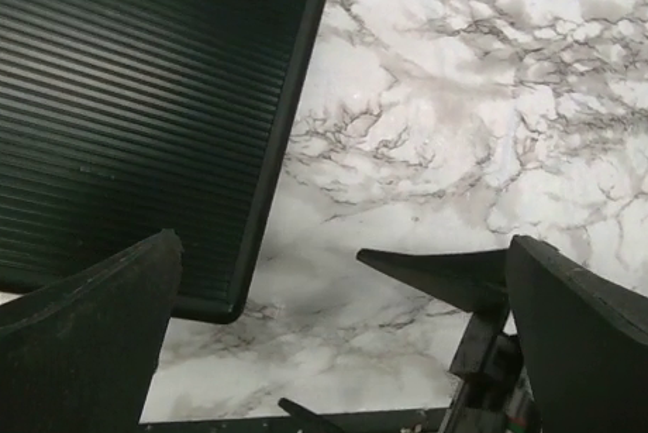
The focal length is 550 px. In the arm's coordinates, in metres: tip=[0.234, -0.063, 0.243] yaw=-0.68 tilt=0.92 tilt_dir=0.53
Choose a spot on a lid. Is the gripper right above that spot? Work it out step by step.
Lid: at (81, 74)
Going straight down, the gripper lands at: (224, 202)
Offset right in the picture ≈ -0.068 m
Offset up in the picture ≈ 0.066 m
Picture right, in the arm's axes = (cos(yaw), sin(yaw)) = (cos(-0.68), sin(-0.68)) = (0.778, -0.629)
Picture up, in the arm's axes = (-sin(yaw), cos(yaw)) = (0.629, 0.778)
Move = offset right × picture right + offset up × picture up = -0.068 × (0.778, -0.629) + 0.066 × (0.629, 0.778) = (-0.011, 0.094) m
Goal = tip + move = (0.234, -0.063) + (-0.011, 0.094) = (0.223, 0.031) m
Distance to move = √((-0.011)² + 0.094²) = 0.095 m
Lined up (within 0.02 m)? 0.095 ≥ 0.02, so no
